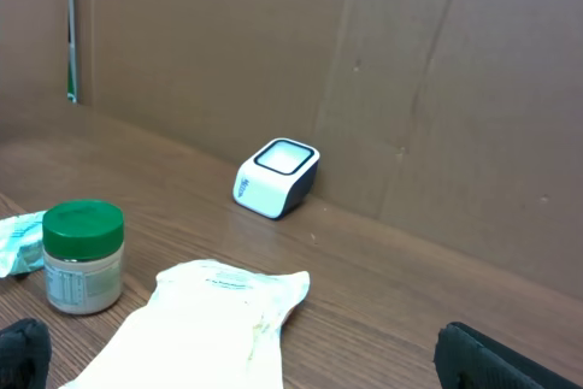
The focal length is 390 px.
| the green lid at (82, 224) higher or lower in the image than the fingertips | higher |
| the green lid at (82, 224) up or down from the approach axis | down |
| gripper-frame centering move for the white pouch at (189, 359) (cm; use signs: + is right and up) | (-5, -16) |
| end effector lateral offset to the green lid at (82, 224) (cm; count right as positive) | -14 |
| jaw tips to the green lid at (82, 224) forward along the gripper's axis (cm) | 21 |
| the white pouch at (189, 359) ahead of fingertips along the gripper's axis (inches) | 6 |
